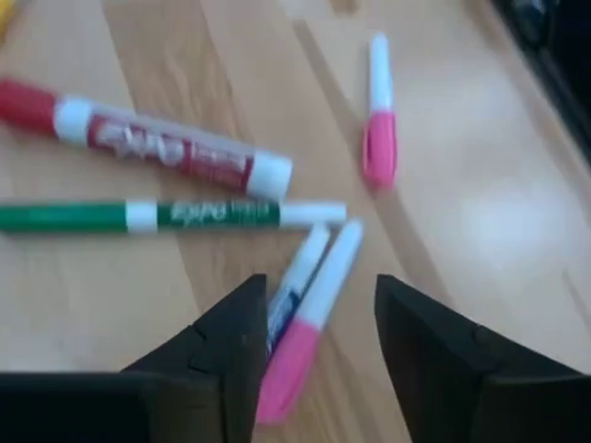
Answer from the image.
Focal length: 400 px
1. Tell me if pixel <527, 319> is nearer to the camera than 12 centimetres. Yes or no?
No.
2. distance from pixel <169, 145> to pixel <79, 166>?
Estimated: 3.9 centimetres.
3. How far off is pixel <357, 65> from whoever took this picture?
Estimated at 21.3 centimetres.
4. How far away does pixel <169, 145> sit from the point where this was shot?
Roughly 15.4 centimetres.
